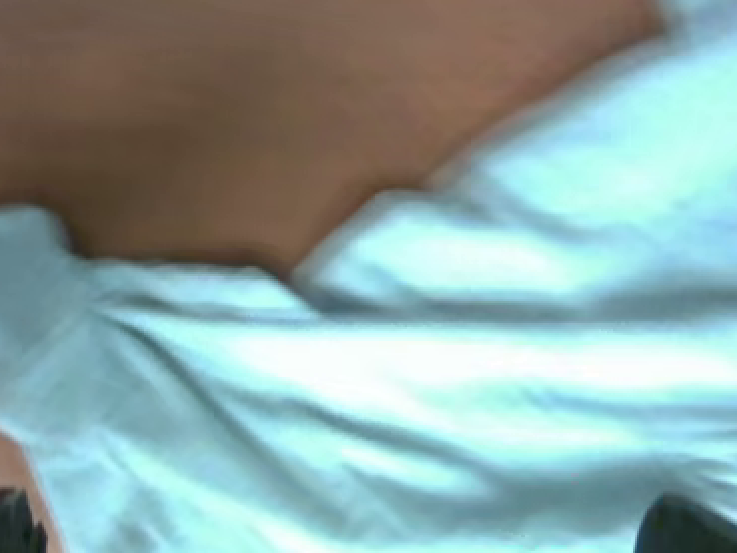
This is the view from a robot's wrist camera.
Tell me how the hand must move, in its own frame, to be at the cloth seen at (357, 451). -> 0.9 centimeters right, 12.7 centimeters down and 17.5 centimeters forward.
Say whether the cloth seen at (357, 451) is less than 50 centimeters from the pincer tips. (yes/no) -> Yes.
